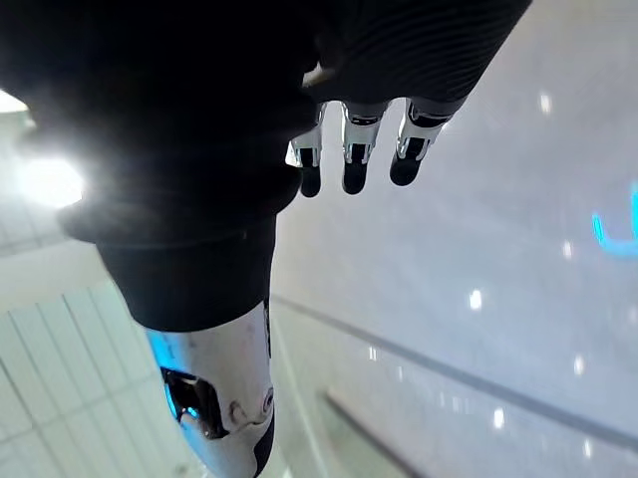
Query: Give the 3D distance separating point (202, 353) and point (248, 322).
Result: ~1.1 cm
Query: Looking at this photo, what's the depth of point (476, 82)?
Result: ~8.0 cm
Query: Depth of point (203, 310) from the viewer?
Result: ~6.0 cm
Query: Measure point (410, 57) to point (177, 387), straight line.
Result: ~8.3 cm
Query: Give me the direct distance from point (196, 425) to point (203, 310).
Result: ~3.2 cm
Query: Quick sanity check: point (202, 353) more than 10 cm out from the camera? (yes/no)
Result: no
Query: How far back from the lens is point (410, 57)?
Result: ~5.8 cm
